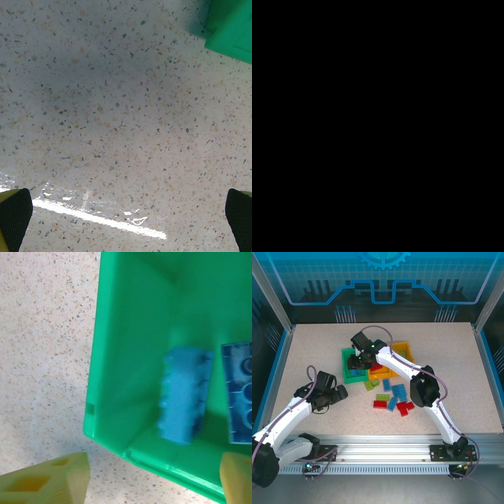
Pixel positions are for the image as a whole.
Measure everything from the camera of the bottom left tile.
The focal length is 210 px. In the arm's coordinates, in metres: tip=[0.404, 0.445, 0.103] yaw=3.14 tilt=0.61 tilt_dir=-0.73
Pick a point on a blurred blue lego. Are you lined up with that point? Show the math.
Blurred blue lego: pixel (183, 394)
Spot straight below the gripper: (192, 429)
Offset right in the picture ≈ -0.004 m
Offset up in the picture ≈ 0.025 m
Picture right, in the arm's axes = (cos(yaw), sin(yaw)) = (cos(3.14), sin(3.14)) = (-1.000, 0.002)
Picture up, in the arm's axes = (-sin(yaw), cos(yaw)) = (-0.002, -1.000)
Move = offset right × picture right + offset up × picture up = -0.004 × (-1.000, 0.002) + 0.025 × (-0.002, -1.000) = (0.004, -0.025) m
New position = tip + move = (0.404, 0.445) + (0.004, -0.025) = (0.408, 0.420) m
Length of the move = √(0.004² + (-0.025)²) = 0.025 m
Lined up (within 0.02 m)? 0.025 ≥ 0.02, so no
